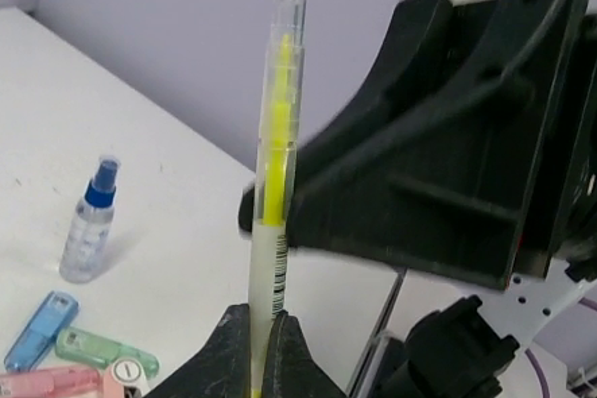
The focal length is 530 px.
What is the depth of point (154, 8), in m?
0.744
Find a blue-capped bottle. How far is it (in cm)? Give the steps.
Location: (95, 208)
Edge pixels: (75, 215), (111, 225)
Size in the image = sqrt((111 - 75)^2 + (225 - 215)^2) = 37 px
Actual size ≈ 3.0 cm
Distance from the camera = focal length * actual size / size in the image = 530 * 3.0 / 37 = 43.0 cm
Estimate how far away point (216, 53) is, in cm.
73.8
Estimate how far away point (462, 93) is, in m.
0.149
